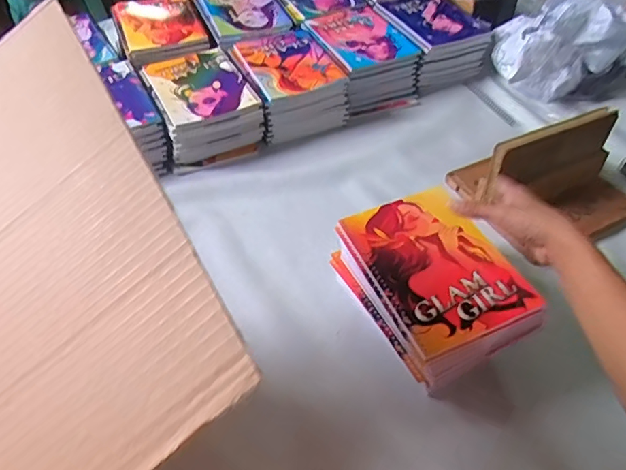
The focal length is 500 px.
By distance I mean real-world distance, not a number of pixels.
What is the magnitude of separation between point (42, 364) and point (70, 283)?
0.141ft

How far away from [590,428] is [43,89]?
1.971 ft

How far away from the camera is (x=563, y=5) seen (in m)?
0.87

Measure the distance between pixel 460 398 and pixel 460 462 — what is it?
68mm

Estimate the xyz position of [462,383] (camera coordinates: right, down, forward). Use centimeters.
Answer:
(17.2, 17.1, 57.4)

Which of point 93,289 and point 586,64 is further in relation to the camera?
point 586,64

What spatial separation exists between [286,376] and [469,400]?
0.21 metres

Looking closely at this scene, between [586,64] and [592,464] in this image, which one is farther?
[586,64]

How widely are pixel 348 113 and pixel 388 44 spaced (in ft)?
0.48

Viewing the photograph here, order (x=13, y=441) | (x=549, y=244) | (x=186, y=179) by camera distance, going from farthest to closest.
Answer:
(x=186, y=179), (x=549, y=244), (x=13, y=441)

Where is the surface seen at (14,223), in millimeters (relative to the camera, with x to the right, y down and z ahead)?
(-185, -7, 310)

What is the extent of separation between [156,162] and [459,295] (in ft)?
1.74

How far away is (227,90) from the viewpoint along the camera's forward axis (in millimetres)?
823

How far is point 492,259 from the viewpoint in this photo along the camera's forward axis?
554mm

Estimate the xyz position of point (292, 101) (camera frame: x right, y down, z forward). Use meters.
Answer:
(-0.034, -0.220, 0.820)

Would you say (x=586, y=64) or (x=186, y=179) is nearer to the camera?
(x=186, y=179)

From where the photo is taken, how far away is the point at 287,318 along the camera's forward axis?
0.63m

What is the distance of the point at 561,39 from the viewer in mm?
865

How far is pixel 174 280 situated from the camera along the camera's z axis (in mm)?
238

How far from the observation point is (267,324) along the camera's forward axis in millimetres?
614

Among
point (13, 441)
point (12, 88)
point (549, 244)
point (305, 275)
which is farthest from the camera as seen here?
point (305, 275)

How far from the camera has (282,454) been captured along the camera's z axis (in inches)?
20.48

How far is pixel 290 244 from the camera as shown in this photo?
722mm
